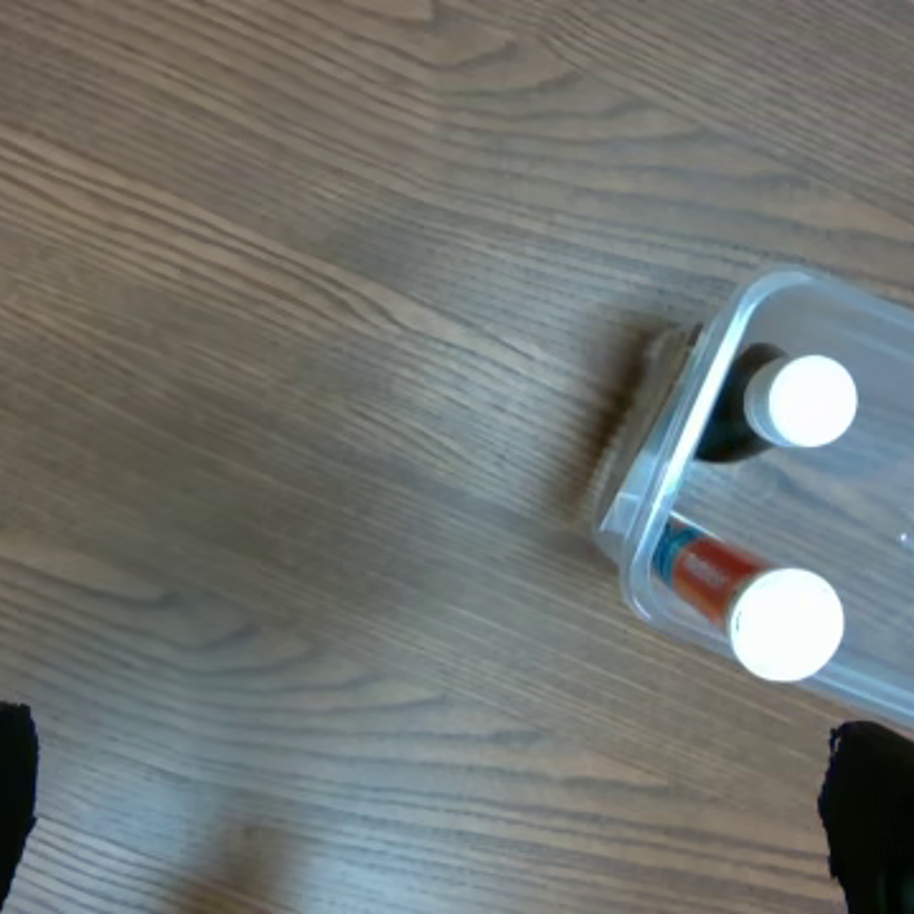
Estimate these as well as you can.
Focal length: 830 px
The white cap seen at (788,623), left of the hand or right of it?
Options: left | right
right
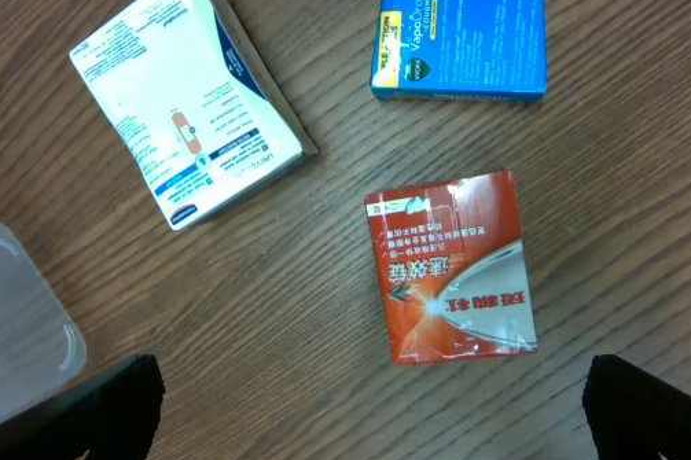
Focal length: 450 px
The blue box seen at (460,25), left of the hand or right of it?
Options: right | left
right
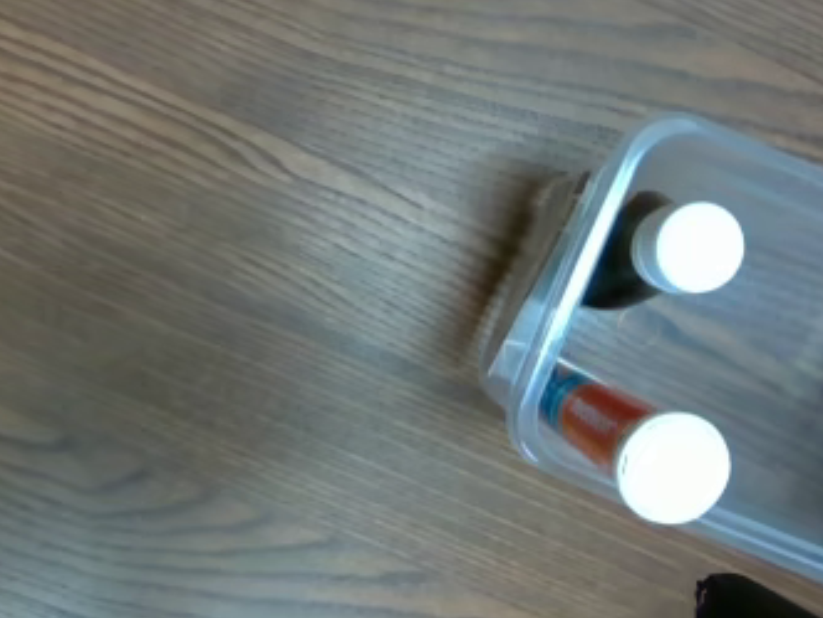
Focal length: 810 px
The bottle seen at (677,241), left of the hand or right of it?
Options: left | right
right
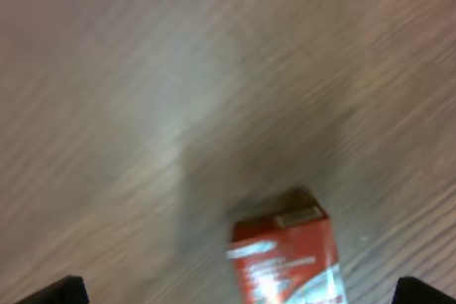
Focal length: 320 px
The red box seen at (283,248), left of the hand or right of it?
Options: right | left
right
